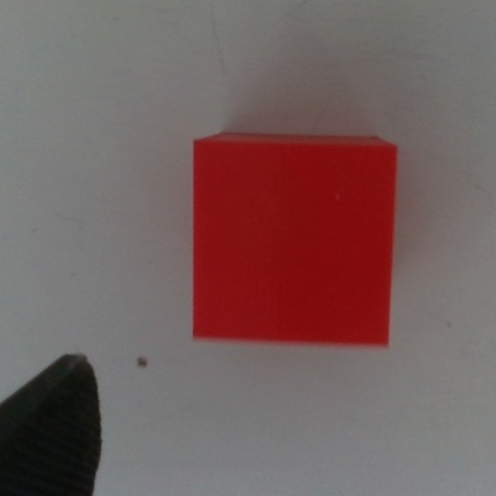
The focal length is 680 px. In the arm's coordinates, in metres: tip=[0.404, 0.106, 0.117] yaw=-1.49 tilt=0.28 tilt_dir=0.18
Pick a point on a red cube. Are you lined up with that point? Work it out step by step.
Red cube: at (291, 192)
Spot straight below the gripper: (295, 341)
Offset right in the image ~ -0.002 m
Offset up in the image ~ 0.038 m
Image right, in the arm's axes = (cos(yaw), sin(yaw)) = (cos(-1.49), sin(-1.49)) = (0.081, -0.997)
Image up, in the arm's axes = (-sin(yaw), cos(yaw)) = (0.997, 0.081)
Move = offset right * image right + offset up * image up = -0.002 * (0.081, -0.997) + 0.038 * (0.997, 0.081) = (0.038, 0.005) m
Goal = tip + move = (0.404, 0.106) + (0.038, 0.005) = (0.442, 0.111) m
Distance to move = sqrt(0.038**2 + 0.005**2) = 0.038 m
Lined up (within 0.02 m)? 0.038 >= 0.02, so no
